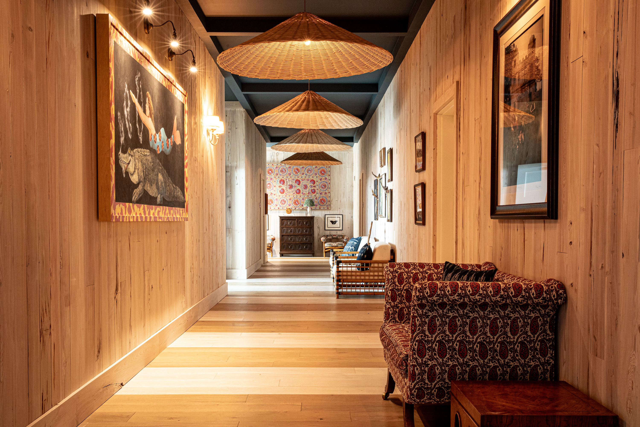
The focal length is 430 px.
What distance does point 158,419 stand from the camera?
2.42 metres

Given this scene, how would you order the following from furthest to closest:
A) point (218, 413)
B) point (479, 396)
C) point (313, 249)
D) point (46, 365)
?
point (313, 249) → point (218, 413) → point (46, 365) → point (479, 396)

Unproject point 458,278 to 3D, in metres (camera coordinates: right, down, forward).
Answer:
(0.81, 0.38, 2.54)

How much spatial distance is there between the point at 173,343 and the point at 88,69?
2.48 metres

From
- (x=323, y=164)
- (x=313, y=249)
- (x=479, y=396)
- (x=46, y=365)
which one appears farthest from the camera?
(x=313, y=249)

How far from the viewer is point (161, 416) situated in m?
2.46

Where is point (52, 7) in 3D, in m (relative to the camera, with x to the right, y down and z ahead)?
(-1.35, -1.04, 2.19)

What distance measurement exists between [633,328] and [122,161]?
284cm

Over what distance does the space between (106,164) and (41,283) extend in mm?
836

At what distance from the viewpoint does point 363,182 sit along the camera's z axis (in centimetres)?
1074

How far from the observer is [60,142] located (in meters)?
2.24

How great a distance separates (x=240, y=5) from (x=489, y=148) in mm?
3119

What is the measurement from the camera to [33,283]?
2023 mm

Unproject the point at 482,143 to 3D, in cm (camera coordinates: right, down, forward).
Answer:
(114, -49, 305)

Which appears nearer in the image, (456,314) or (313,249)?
(456,314)

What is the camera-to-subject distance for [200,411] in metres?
2.52

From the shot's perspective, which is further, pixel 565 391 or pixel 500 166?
pixel 500 166

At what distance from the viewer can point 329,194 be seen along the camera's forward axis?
14.3 meters

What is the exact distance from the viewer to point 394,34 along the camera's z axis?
5.01 meters

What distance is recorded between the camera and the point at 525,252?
7.81ft

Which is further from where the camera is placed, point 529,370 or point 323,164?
point 323,164

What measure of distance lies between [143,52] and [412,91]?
10.6 ft

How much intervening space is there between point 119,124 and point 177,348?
203 centimetres
